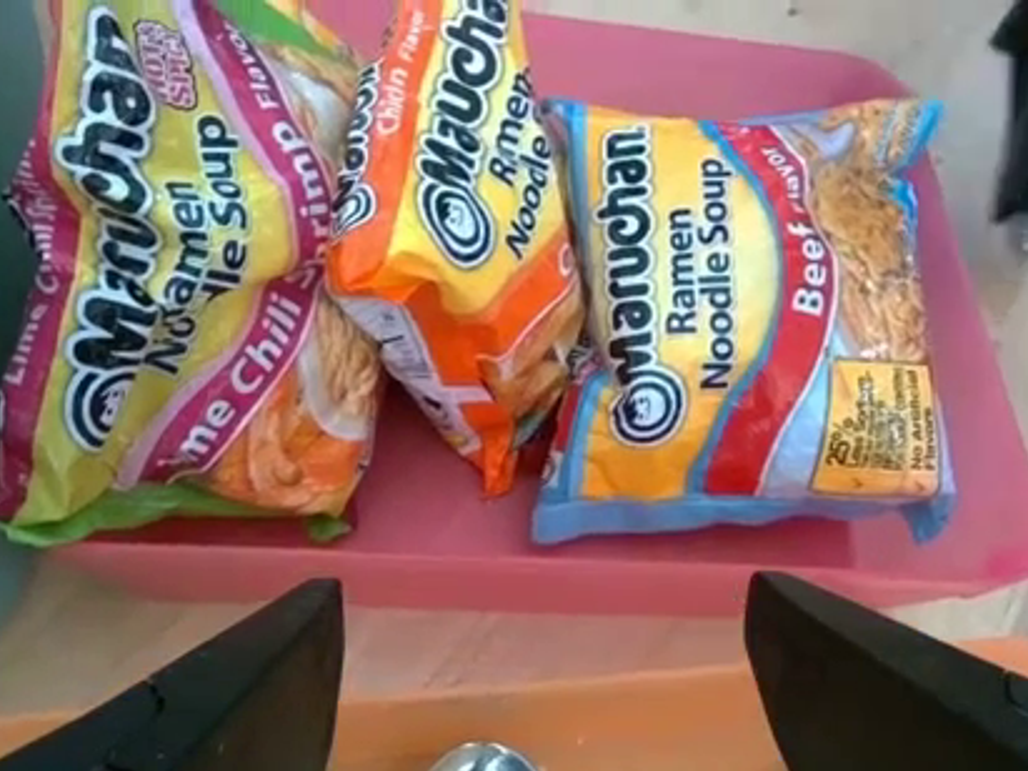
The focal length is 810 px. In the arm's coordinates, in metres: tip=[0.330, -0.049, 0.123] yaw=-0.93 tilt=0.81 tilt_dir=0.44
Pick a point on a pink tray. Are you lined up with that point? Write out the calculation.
Pink tray: pixel (999, 511)
Where the gripper would land if it went straight down: (429, 701)
Gap right in the picture ≈ 0.149 m
Gap up in the picture ≈ 0.050 m
Picture right, in the arm's axes = (cos(yaw), sin(yaw)) = (cos(-0.93), sin(-0.93)) = (0.598, -0.802)
Picture up, in the arm's axes = (-sin(yaw), cos(yaw)) = (0.802, 0.598)
Move = gap right × picture right + gap up × picture up = 0.149 × (0.598, -0.802) + 0.050 × (0.802, 0.598) = (0.129, -0.090) m
Goal = tip + move = (0.330, -0.049) + (0.129, -0.090) = (0.459, -0.139) m
Length of the move = √(0.129² + (-0.090)²) = 0.157 m
Lined up (within 0.02 m)? 0.157 ≥ 0.02, so no
